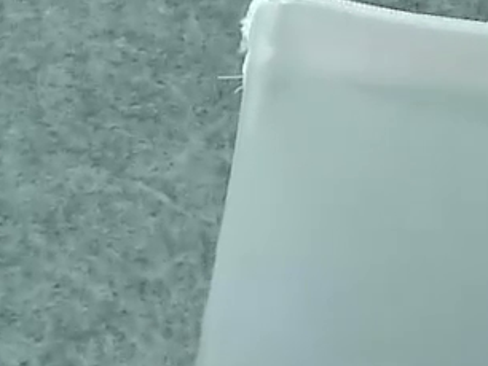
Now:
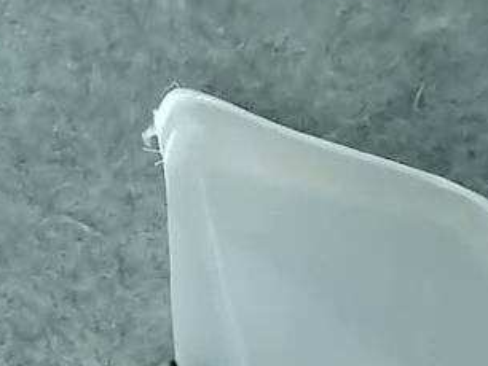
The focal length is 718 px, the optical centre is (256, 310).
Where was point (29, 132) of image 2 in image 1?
[104, 83]
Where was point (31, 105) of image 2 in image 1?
[109, 52]
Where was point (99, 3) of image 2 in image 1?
out of view
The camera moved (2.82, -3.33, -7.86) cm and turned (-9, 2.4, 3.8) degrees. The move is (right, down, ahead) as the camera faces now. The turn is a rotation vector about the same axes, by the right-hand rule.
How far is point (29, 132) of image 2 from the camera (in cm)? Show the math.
Same point in image 1: (104, 83)
Lens distortion: small
Without the rotation = (104, 83) rotated by (9, -2.4, -3.8) degrees = (41, -39)
Shift in y = -39 − 132 = -171 px
Pixels from centre = -39 − 310 = -349 px
Depth = (focal length × move down − pixels from centre × move ahead) ÷ shift = (718 × (-3.33) − (-349) × (-7.86)) ÷ (-171) = (-2390.94 − 2743.14) ÷ (-171) = -5134.08 ÷ (-171) = 30.0 cm
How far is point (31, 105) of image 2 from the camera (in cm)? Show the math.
Same point in image 1: (109, 52)
Lens distortion: small
Without the rotation = (109, 52) rotated by (9, -2.4, -3.8) degrees = (43, -75)
Shift in y = -75 − 105 = -180 px
Pixels from centre = -75 − 310 = -385 px
Depth = (focal length × move down − pixels from centre × move ahead) ÷ shift = (718 × (-3.33) − (-385) × (-7.86)) ÷ (-180) = (-2390.94 − 3026.1) ÷ (-180) = -5417.04 ÷ (-180) = 30.1 cm
